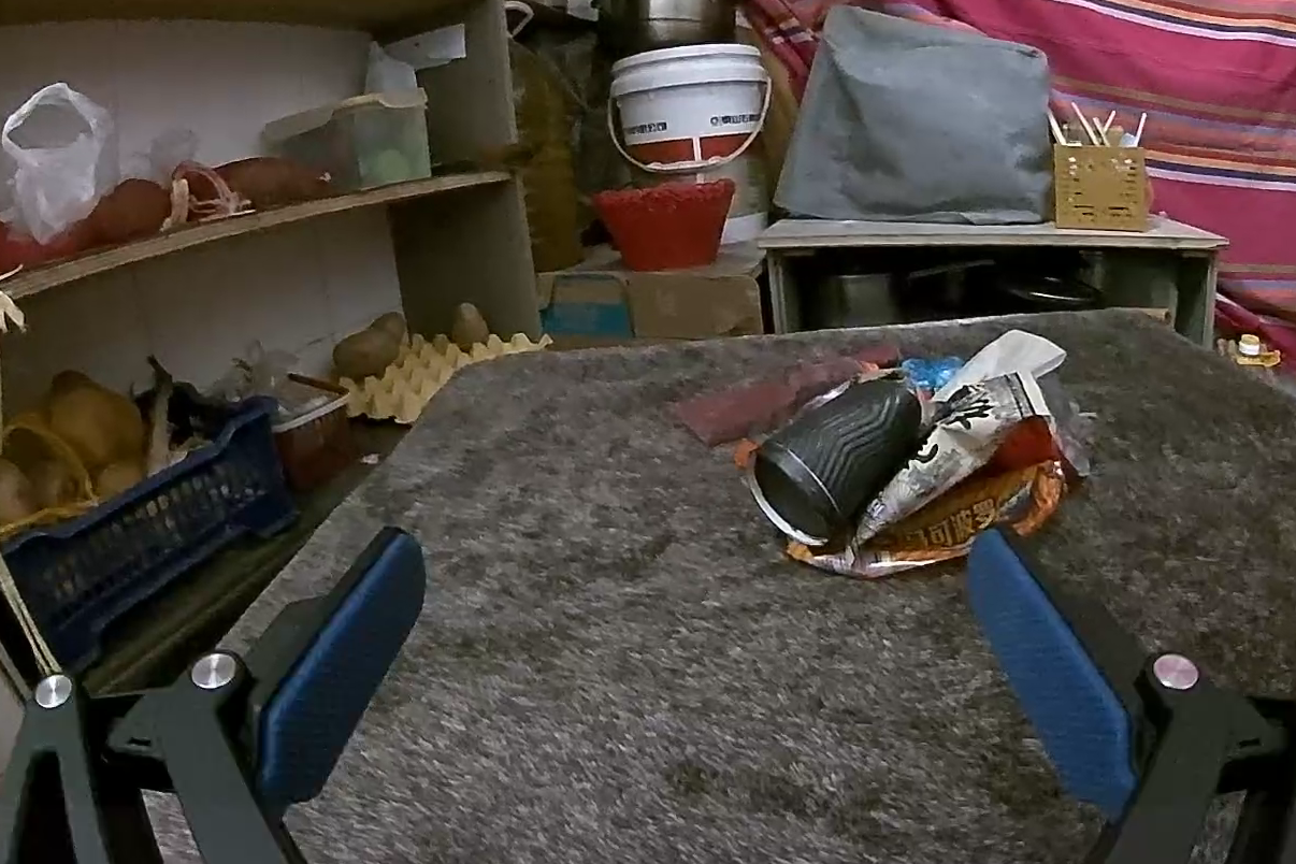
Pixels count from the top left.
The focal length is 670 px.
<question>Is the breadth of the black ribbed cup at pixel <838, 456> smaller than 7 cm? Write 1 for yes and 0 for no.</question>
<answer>1</answer>
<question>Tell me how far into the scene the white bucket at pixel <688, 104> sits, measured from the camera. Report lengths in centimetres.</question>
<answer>About 113.6 cm from the camera.</answer>
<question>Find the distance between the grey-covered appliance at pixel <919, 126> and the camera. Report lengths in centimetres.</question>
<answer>Estimated at 99.0 cm.</answer>
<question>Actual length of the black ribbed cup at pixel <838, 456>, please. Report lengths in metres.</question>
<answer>Roughly 0.093 m.</answer>
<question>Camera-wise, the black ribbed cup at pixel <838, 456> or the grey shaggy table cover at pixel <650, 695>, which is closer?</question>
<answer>The grey shaggy table cover.</answer>
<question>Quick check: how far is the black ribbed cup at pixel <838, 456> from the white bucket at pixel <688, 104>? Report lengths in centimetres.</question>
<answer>approx 97.5 cm</answer>
